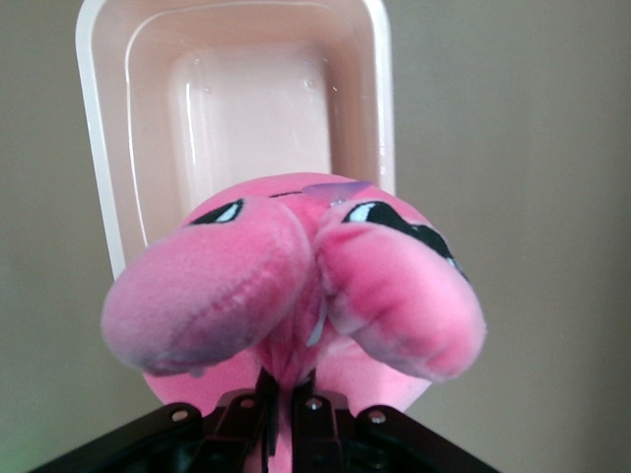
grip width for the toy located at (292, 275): 0.110 m
